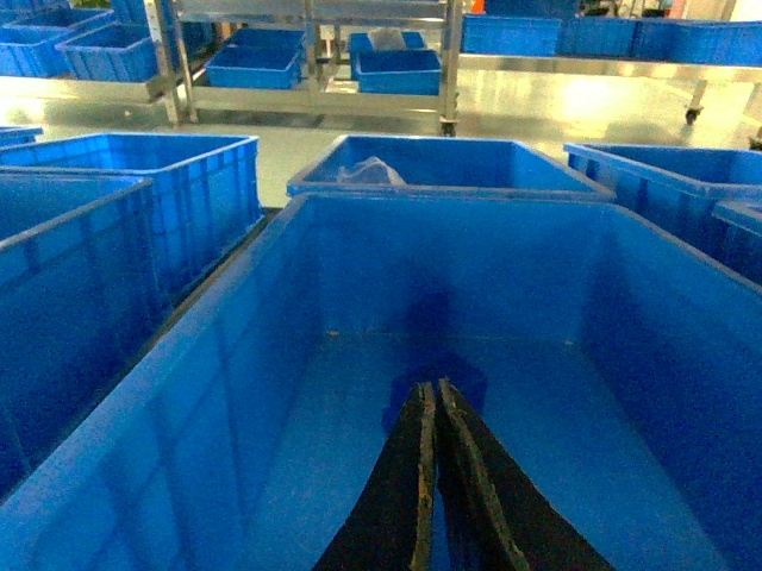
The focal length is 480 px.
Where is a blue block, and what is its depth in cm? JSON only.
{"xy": [506, 169], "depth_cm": 92.0}
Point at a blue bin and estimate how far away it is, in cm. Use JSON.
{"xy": [207, 207], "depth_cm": 71.5}
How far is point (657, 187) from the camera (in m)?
0.600
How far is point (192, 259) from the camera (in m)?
0.671
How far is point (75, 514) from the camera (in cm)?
13.5
